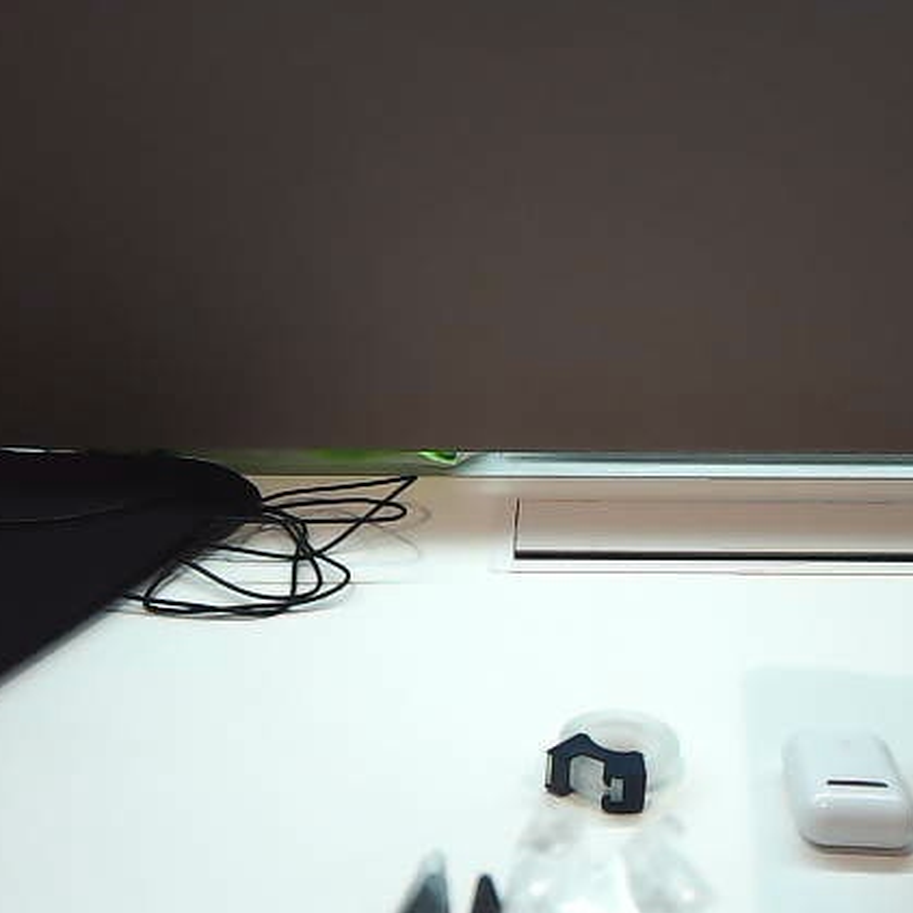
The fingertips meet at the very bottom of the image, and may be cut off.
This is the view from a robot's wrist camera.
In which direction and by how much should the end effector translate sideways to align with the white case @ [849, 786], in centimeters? 11.3 to the right
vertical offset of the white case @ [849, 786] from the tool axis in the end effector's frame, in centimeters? 17.9 down
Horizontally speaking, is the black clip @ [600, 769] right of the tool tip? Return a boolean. True
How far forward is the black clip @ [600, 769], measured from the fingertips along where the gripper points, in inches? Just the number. 8.7
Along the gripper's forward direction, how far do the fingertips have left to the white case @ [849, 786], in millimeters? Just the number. 202
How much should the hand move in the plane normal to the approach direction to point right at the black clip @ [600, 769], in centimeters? 2.4 to the right; 19.1 down
